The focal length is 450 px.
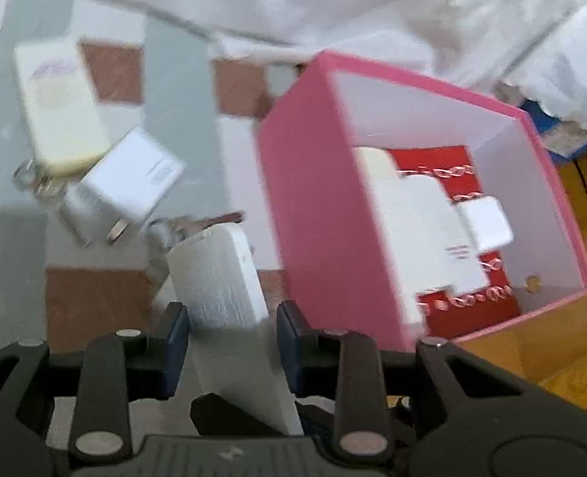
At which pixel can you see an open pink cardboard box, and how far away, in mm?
(320, 222), 293 mm

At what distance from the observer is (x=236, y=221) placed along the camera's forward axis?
1.098 feet

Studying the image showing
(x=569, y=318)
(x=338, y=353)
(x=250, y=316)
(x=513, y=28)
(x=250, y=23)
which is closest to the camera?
(x=338, y=353)

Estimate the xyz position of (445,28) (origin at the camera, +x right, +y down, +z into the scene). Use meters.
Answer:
(0.173, -0.223, 0.436)

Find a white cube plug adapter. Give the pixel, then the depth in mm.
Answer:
(130, 180), 276 mm

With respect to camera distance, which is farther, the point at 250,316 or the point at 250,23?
the point at 250,23

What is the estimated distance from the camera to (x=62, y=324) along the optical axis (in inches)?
9.74

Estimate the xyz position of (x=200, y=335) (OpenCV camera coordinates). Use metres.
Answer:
(-0.032, 0.035, 0.155)

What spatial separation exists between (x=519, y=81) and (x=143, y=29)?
0.47m

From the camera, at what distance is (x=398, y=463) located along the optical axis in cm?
6.2

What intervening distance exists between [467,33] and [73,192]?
0.43m

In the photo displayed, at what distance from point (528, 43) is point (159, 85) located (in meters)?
0.47

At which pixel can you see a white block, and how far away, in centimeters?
(223,286), 14.8 centimeters

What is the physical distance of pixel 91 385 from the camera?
0.07m

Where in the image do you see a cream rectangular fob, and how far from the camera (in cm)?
(57, 111), 27.8 cm

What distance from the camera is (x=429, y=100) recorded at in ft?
1.25

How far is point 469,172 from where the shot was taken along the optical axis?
0.47m

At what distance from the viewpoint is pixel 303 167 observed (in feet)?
1.02

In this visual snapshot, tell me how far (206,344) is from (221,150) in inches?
9.08

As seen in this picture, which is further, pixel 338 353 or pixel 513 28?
pixel 513 28

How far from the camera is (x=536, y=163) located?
43.2 cm
